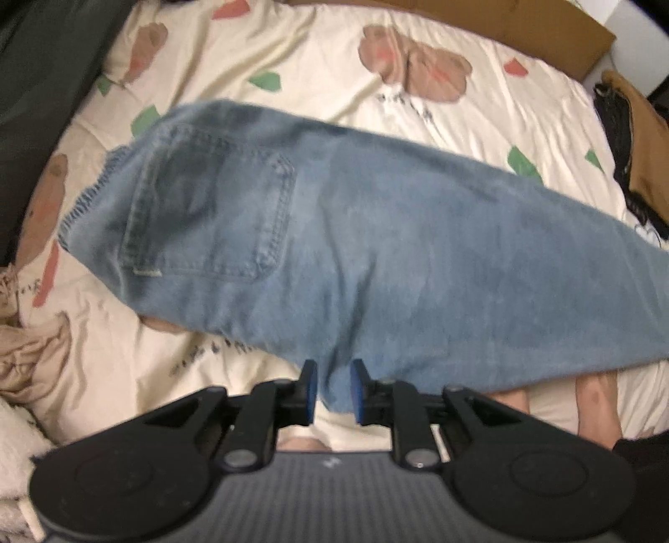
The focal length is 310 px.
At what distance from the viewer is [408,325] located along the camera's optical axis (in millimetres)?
199

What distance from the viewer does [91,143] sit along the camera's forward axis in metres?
0.25

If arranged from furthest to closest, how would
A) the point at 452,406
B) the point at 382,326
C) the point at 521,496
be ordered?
the point at 382,326, the point at 452,406, the point at 521,496

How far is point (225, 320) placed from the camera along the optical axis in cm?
19.7

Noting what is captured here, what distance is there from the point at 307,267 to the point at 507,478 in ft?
0.57

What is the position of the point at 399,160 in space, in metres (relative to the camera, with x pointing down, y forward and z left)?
(-0.101, 0.234, -0.053)

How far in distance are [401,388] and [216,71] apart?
34.5 centimetres

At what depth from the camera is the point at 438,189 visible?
225mm

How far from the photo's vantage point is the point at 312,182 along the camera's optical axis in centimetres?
22.4

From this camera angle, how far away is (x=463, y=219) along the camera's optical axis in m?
0.22

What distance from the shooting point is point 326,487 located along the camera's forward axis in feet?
0.16

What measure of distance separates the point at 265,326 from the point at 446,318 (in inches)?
4.76

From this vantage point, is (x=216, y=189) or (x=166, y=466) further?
(x=216, y=189)

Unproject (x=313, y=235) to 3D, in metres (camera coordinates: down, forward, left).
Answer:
(-0.034, 0.211, 0.014)

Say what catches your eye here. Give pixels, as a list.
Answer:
- bed (334, 75)

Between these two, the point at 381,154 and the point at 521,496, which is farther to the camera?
the point at 381,154

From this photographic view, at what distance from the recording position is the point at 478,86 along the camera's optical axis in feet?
0.92

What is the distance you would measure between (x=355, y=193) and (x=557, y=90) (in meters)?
0.40
